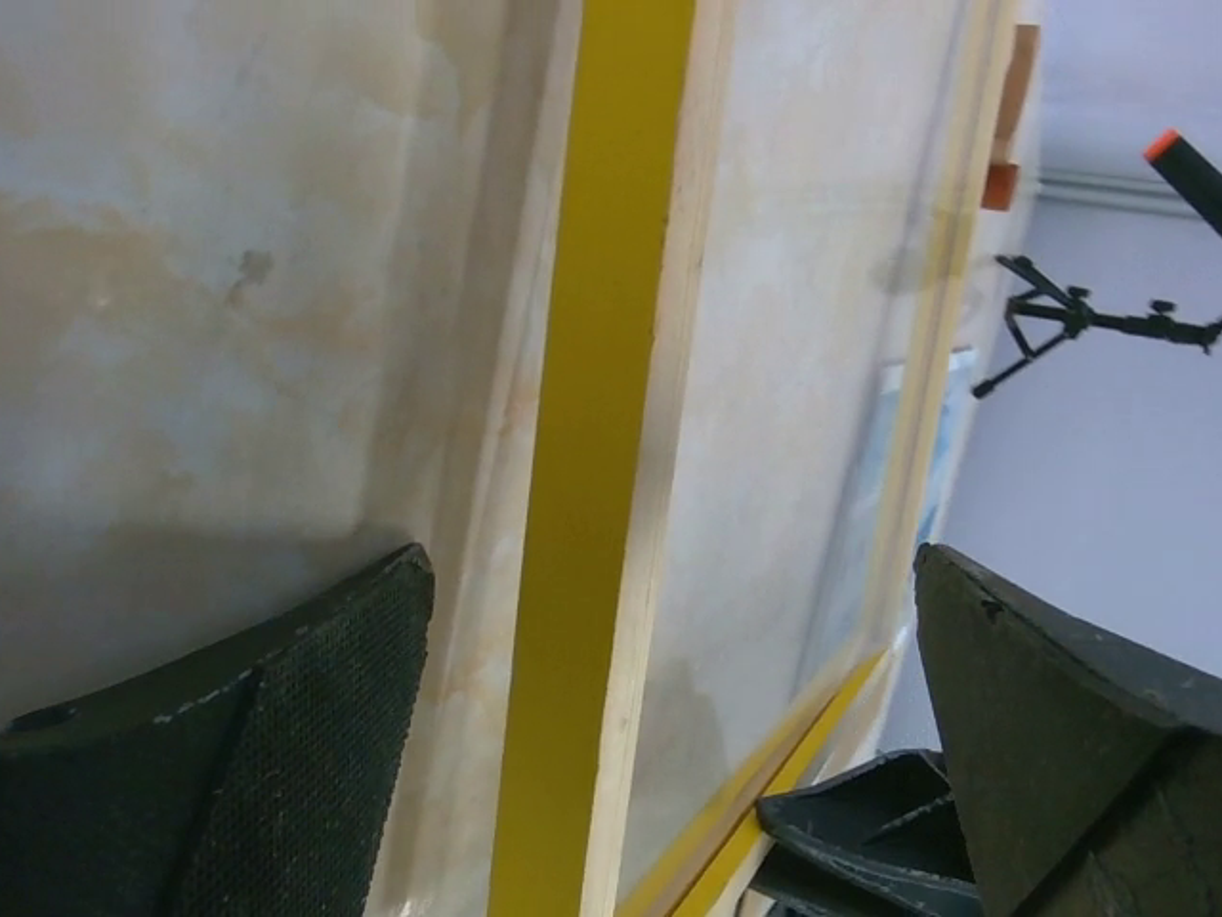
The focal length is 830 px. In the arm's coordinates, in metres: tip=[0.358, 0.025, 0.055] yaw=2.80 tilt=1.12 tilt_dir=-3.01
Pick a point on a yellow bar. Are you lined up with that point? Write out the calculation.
Yellow bar: pixel (566, 511)
Spot straight below the gripper: (489, 511)
Offset right in the image ≈ -0.014 m (measured parallel to the ground, though from here the point appears right of the landing spot)
Offset up in the image ≈ 0.015 m
Image right, in the arm's axes = (cos(yaw), sin(yaw)) = (cos(2.80), sin(2.80)) = (-0.942, 0.335)
Image up, in the arm's axes = (-sin(yaw), cos(yaw)) = (-0.335, -0.942)
Move = offset right × image right + offset up × image up = -0.014 × (-0.942, 0.335) + 0.015 × (-0.335, -0.942) = (0.008, -0.019) m
New position = tip + move = (0.358, 0.025) + (0.008, -0.019) = (0.366, 0.006) m
Distance to move = √(0.008² + (-0.019)²) = 0.021 m
Lined up (within 0.02 m)? 0.021 ≥ 0.02, so no
